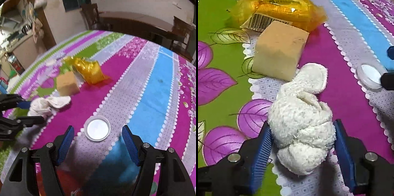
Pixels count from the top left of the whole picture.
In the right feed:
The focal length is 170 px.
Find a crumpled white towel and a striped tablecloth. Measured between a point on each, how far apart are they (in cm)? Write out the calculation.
Crumpled white towel: pixel (301, 115), depth ≈ 9.7 cm
Striped tablecloth: pixel (218, 27), depth ≈ 16.9 cm
Offset across the image ≈ 12.7 cm
Depth offset = 16.9 - 9.7 = 7.2 cm
Distance = √(offset across the image² + depth offset²) = √(12.7² + 7.2²) = 14.6 cm
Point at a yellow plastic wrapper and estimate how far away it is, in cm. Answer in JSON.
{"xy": [279, 11], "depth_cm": 16.3}
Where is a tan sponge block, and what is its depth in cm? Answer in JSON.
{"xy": [281, 50], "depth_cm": 13.4}
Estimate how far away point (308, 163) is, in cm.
9.2
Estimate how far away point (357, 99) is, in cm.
16.4
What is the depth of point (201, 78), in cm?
12.9
